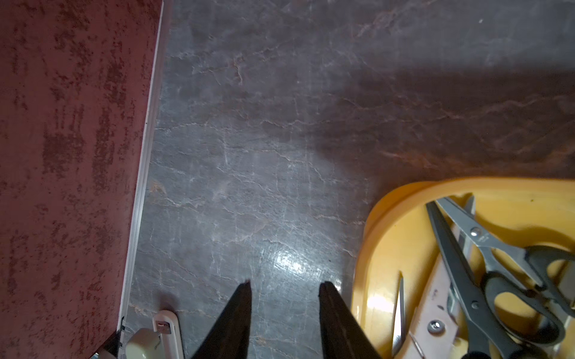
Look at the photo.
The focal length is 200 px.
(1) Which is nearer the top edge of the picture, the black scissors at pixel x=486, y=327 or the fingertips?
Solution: The fingertips.
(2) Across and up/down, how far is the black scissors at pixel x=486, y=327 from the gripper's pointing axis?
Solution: Right by 0.129 meters; down by 0.050 meters.
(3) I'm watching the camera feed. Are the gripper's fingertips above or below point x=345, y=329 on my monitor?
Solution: Above.
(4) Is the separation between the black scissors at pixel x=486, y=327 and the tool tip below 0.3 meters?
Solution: Yes.
